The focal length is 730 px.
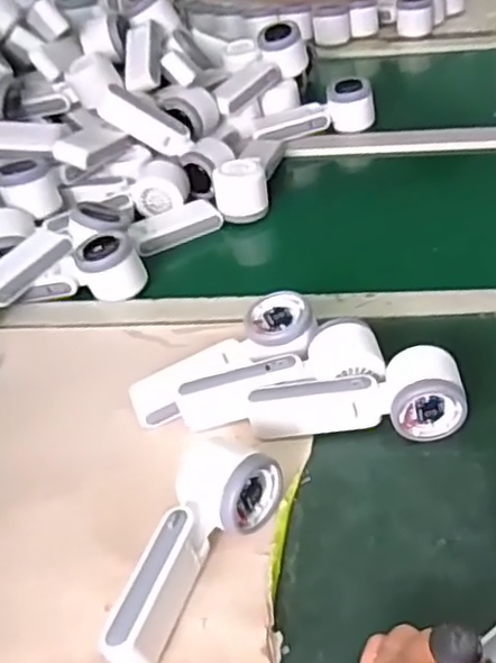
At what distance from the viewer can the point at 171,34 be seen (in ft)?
3.354

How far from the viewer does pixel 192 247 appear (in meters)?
0.963

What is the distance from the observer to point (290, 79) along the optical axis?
102.1 cm

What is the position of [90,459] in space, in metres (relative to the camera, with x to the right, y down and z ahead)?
(-0.126, 0.106, 0.614)

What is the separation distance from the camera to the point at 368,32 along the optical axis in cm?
126.7

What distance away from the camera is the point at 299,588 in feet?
1.551

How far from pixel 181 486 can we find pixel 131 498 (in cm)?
7.6

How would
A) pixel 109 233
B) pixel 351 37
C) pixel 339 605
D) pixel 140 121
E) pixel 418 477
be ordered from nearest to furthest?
pixel 339 605 < pixel 418 477 < pixel 109 233 < pixel 140 121 < pixel 351 37

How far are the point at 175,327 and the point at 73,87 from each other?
423 millimetres

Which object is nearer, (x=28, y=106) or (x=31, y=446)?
(x=31, y=446)

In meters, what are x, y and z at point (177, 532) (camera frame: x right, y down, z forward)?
(-0.044, 0.131, 0.472)

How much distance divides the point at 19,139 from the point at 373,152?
428mm

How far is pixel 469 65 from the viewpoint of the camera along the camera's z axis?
1353mm

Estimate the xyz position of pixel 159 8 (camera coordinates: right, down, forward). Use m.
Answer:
(-0.108, -0.417, 1.026)

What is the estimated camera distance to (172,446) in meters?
0.598

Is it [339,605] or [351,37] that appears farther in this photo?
[351,37]

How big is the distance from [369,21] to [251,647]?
1110 millimetres

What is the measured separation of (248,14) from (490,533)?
3.451ft

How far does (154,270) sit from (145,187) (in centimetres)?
12.2

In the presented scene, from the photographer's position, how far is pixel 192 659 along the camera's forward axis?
44.6 centimetres

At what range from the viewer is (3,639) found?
49.5 centimetres

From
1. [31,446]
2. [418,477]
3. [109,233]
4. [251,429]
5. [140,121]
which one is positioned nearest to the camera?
[418,477]
